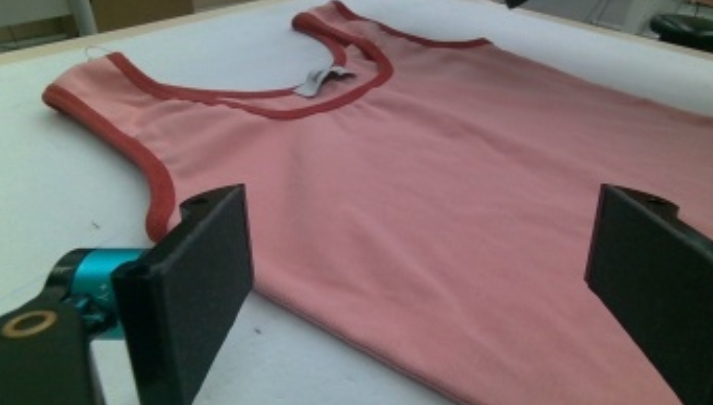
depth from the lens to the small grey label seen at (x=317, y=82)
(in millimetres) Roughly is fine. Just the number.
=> 318
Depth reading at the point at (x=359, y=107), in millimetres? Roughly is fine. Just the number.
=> 294
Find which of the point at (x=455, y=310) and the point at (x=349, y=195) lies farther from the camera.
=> point at (x=349, y=195)
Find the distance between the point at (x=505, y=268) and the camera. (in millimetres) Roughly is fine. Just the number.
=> 183
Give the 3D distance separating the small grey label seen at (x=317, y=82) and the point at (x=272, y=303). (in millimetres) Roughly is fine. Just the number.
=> 197
